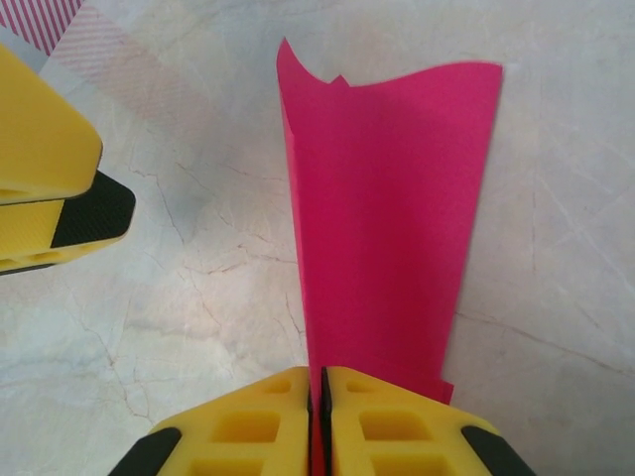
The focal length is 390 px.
Move the end effector until it points at the paper near x=387, y=156 — how far in each direction, sideways and vertical? (in meters) Roughly is fine.
0.02 m right, 0.04 m up
